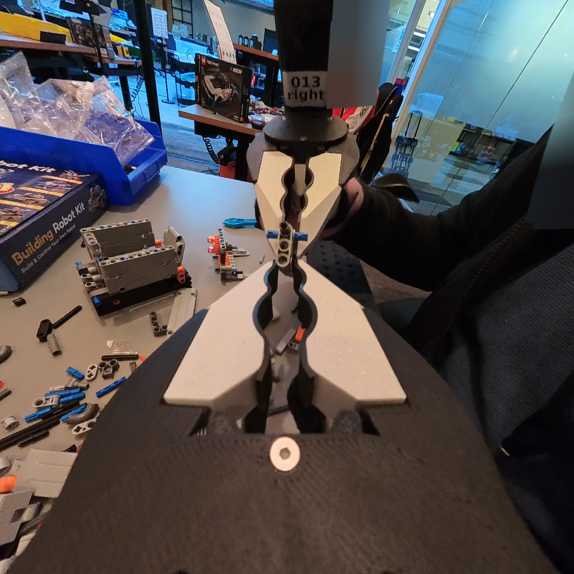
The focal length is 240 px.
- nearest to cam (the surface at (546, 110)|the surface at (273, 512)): the surface at (273, 512)
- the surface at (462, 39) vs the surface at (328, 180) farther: the surface at (462, 39)
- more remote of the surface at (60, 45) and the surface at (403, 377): the surface at (60, 45)
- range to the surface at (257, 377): 7 centimeters
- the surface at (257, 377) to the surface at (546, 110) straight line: 268 centimeters
